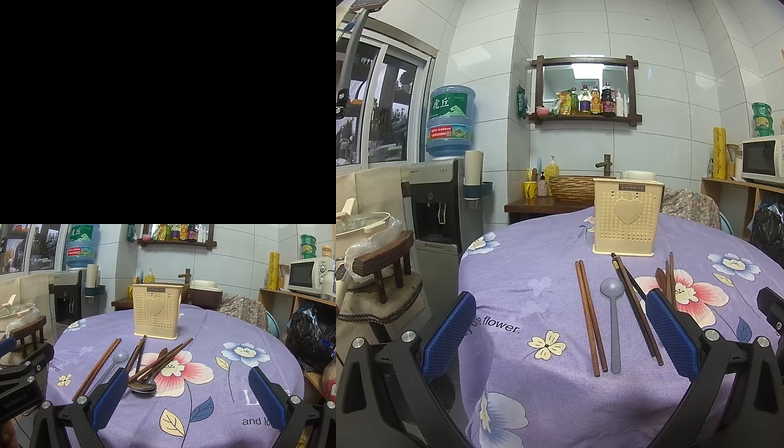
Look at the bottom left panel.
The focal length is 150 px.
For this photo, is the utensil holder at (157, 314) or the reddish-brown chopsticks at (100, 365) closer to the camera?
the reddish-brown chopsticks
How far into the scene is the grey plastic spoon at (121, 357), counting from the camera, in centimetres?
about 29 centimetres
More than 33 centimetres wide: is that true of the utensil holder at (157, 314)?
no
How much distance lies between the reddish-brown chopsticks at (100, 365) and the utensil holder at (157, 314), point to point, in centimetres?
about 21 centimetres
